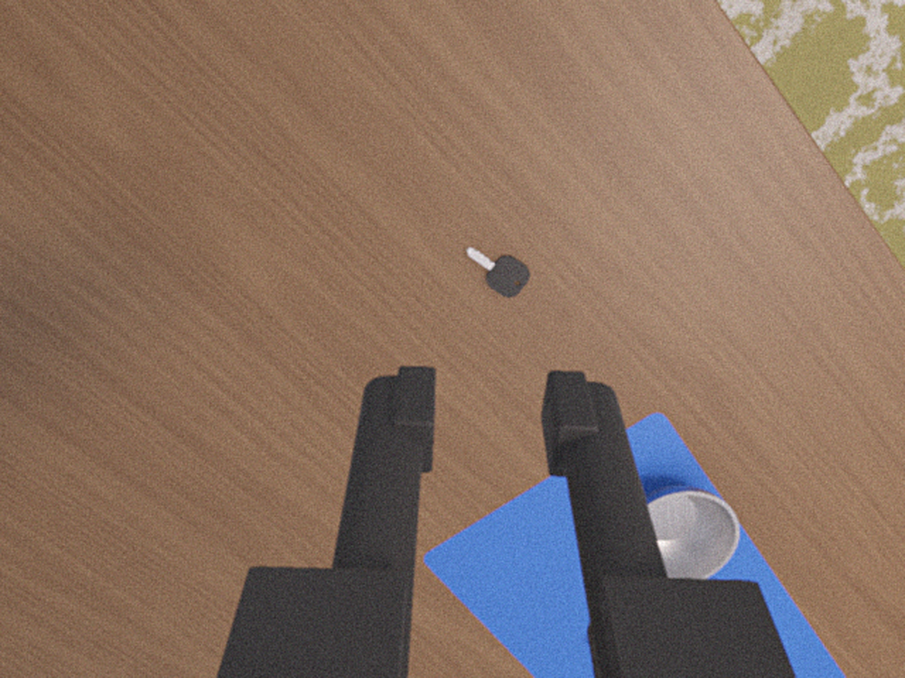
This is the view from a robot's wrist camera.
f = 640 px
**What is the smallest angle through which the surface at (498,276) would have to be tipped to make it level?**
0 degrees

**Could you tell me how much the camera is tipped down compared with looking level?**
68 degrees

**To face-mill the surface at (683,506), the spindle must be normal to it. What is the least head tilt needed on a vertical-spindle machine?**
1 degree

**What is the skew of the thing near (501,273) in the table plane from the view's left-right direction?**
35 degrees

